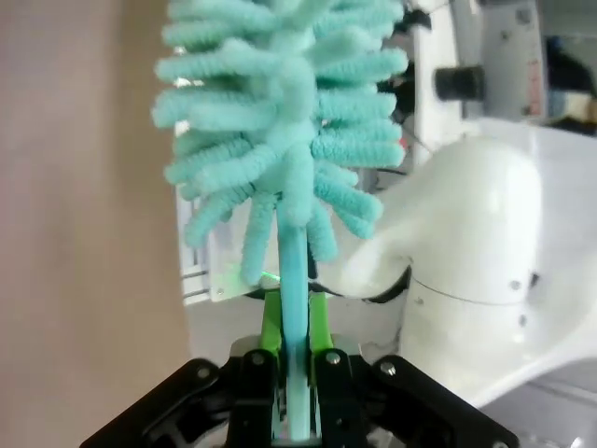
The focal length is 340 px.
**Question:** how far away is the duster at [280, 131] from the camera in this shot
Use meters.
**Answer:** About 0.109 m

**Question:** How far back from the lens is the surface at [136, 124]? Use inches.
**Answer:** About 10.0 in

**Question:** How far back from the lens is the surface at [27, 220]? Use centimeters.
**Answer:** About 20.4 cm

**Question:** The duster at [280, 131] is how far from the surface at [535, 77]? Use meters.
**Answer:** About 0.901 m

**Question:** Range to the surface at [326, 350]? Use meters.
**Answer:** About 0.111 m

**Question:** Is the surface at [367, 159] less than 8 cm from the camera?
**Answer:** No

